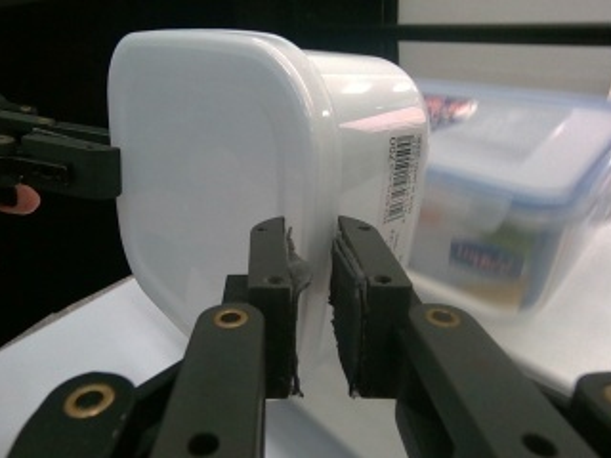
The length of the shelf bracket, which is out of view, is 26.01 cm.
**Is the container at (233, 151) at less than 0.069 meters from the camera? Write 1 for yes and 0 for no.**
0

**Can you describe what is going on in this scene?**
Dark gripper jaws in the foreground are at the edge of a white plastic tub with a lid, which is tilted on its side, and another dark gripper reaches in from the left. A blurry clear container with blue trim sits behind it on a white surface. The background is black on the left and pale on the right.

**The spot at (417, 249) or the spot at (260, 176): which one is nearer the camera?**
Closer: the spot at (260, 176)

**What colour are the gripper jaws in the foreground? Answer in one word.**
Black

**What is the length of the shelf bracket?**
26.01 cm

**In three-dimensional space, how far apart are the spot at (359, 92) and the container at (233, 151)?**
It's about 0.044 meters.

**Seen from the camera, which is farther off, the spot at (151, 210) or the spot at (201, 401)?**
The spot at (151, 210) is the more distant one.

